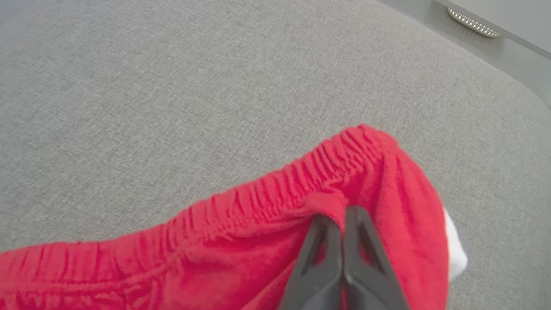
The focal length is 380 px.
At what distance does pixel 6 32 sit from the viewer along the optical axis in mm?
320

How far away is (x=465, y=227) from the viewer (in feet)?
0.840

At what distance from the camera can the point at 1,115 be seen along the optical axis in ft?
0.871

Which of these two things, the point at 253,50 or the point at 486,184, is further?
the point at 253,50

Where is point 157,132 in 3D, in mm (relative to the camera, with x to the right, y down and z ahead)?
(-76, -15, 265)

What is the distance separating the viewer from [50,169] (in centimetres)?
24.3

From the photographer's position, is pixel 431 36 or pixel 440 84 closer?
pixel 440 84

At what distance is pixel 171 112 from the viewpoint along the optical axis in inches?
10.89

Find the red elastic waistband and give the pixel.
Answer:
(289,184)

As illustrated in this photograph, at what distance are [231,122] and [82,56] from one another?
0.123m

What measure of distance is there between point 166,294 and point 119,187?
0.103 meters

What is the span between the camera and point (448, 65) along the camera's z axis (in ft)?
1.174

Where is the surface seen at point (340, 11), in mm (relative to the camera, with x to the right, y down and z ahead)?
(66, -146, 383)

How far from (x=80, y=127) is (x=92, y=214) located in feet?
0.214

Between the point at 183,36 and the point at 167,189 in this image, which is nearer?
the point at 167,189

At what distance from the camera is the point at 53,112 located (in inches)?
10.60

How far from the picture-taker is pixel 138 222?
226mm

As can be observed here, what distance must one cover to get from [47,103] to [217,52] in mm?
122
